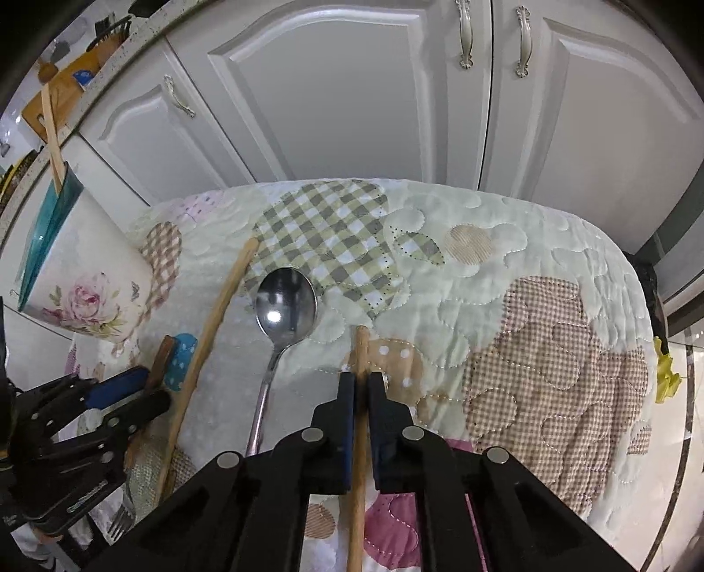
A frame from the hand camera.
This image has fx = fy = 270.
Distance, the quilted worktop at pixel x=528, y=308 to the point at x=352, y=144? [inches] 15.4 inches
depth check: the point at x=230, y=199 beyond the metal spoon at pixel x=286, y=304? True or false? True
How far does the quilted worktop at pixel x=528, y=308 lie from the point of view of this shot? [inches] 4.8 inches
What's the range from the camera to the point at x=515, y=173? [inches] 13.7 inches
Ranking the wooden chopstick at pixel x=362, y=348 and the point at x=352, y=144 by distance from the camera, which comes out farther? The point at x=352, y=144
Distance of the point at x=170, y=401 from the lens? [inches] 5.8 inches
